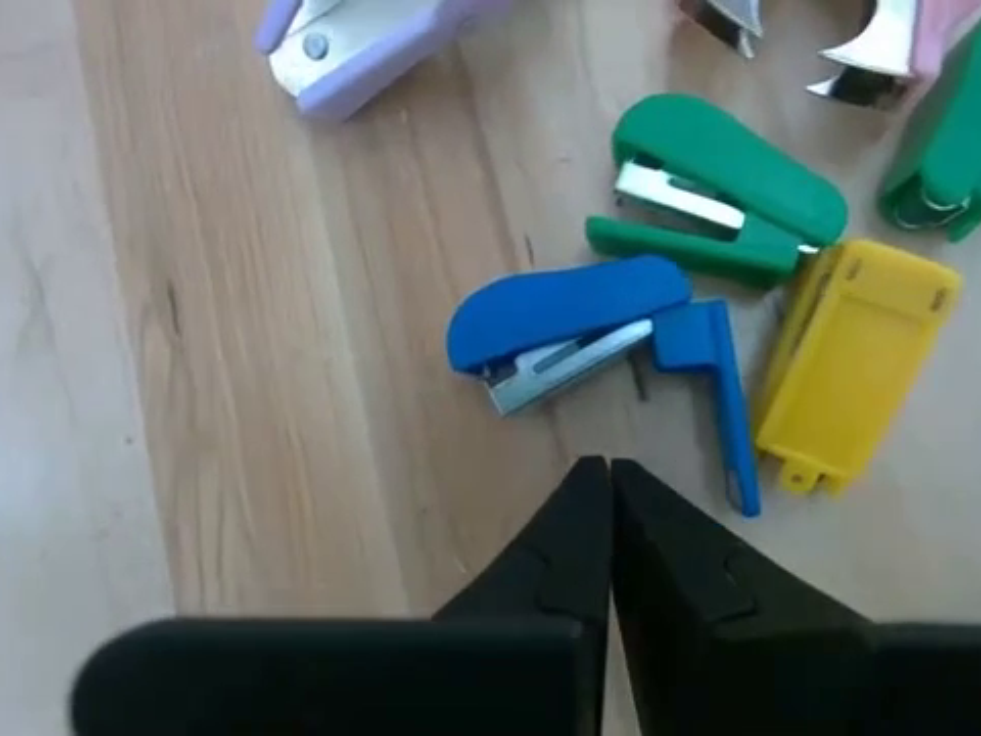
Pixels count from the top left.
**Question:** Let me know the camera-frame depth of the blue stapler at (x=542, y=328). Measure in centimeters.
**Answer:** 10.5 cm.

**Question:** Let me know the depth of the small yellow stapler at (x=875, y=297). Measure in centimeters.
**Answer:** 9.5 cm.

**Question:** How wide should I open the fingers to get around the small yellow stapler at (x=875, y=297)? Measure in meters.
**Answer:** 0.019 m.

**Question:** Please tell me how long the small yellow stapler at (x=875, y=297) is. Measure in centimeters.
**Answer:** 3.9 cm.

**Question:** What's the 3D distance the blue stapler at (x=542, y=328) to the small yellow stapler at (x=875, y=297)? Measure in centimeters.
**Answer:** 4.9 cm.

